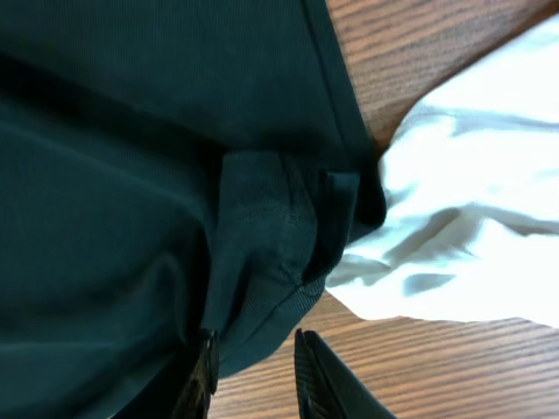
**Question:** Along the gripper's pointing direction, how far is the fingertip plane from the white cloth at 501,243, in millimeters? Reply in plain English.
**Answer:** The remaining forward travel before the fingers are even with the white cloth at 501,243 is 45 mm.

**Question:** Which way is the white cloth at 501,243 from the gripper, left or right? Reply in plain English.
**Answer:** The lateral correction needed for the white cloth at 501,243 is to the right.

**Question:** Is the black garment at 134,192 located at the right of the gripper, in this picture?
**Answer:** no

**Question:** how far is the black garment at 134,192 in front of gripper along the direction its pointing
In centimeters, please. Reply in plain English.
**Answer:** Measured along the approach axis, the fingertips are short of the black garment at 134,192 by 7 cm.

